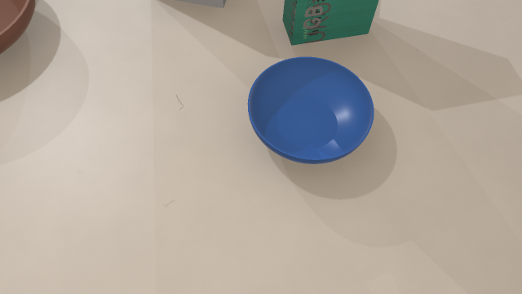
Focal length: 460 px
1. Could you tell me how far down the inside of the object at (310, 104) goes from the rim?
roughly 2 cm
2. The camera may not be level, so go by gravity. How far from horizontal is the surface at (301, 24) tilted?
roughly 90 degrees
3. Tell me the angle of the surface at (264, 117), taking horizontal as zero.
roughly 31 degrees
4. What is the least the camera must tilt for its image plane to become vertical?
roughly 59 degrees
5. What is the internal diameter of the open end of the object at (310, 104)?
roughly 8 cm
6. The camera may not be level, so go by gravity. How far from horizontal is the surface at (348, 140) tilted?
roughly 35 degrees
